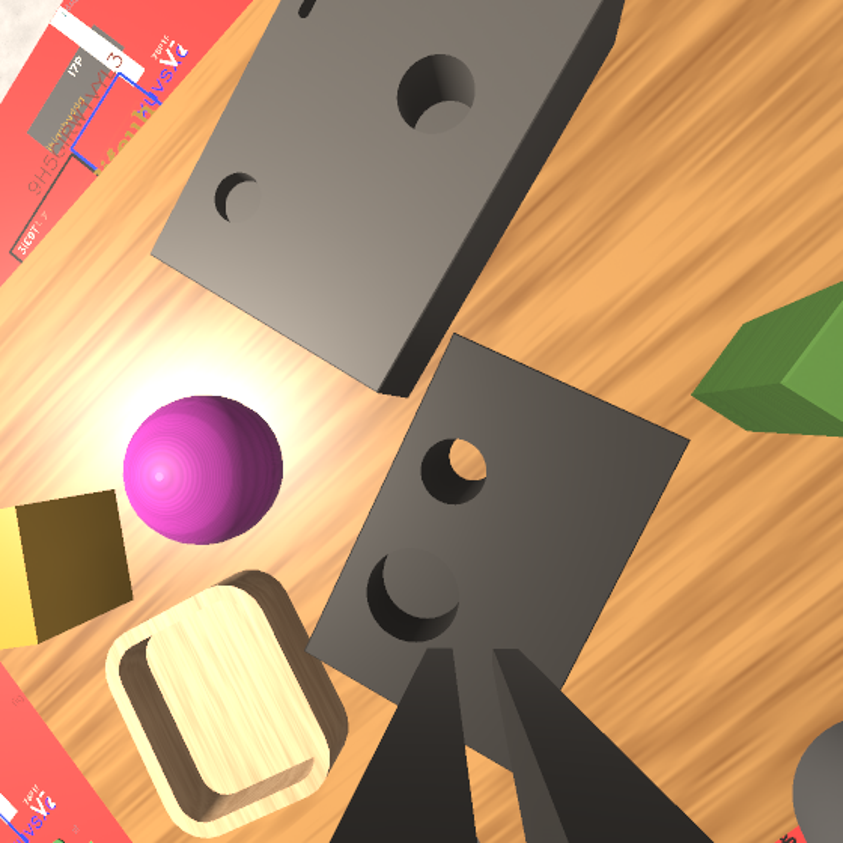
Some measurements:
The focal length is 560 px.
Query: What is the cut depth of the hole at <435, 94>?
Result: 0.027 m
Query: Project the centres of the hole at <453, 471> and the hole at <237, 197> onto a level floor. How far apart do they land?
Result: 0.117 m
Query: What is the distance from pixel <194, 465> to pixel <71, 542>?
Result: 0.083 m
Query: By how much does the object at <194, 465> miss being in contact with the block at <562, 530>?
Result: 0.042 m
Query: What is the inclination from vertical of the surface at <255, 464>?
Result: 23°
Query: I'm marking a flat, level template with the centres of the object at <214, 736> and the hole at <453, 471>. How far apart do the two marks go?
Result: 0.142 m
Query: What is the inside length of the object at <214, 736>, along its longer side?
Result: 0.075 m
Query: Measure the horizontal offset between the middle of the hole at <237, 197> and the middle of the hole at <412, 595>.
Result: 0.141 m
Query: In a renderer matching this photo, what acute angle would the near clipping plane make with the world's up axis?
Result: 80°
